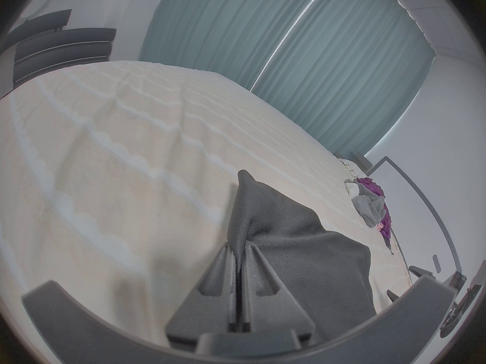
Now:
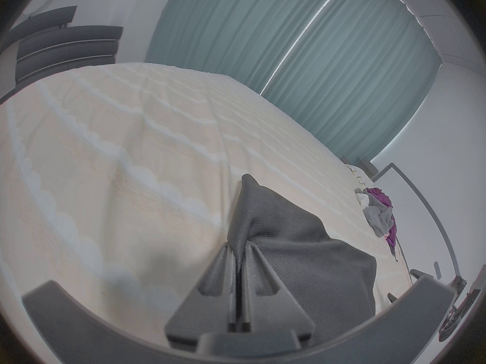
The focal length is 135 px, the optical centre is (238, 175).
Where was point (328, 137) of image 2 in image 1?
[320, 132]
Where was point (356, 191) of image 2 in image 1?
[345, 181]
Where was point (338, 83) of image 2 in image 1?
[329, 77]
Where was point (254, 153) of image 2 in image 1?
[217, 131]
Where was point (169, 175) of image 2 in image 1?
[123, 139]
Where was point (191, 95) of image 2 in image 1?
[166, 85]
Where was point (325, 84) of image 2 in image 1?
[316, 79]
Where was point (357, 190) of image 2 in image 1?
[346, 180]
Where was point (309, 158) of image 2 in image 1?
[290, 145]
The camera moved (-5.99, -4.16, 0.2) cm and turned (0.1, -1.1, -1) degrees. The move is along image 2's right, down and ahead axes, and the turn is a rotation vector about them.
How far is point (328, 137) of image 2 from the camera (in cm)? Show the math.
Match in image 1: (320, 132)
Lens distortion: too large to triangulate
Depth ~ 140.4 cm
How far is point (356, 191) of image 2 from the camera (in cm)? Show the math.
Match in image 1: (345, 181)
Lens distortion: too large to triangulate
Depth ~ 58.0 cm
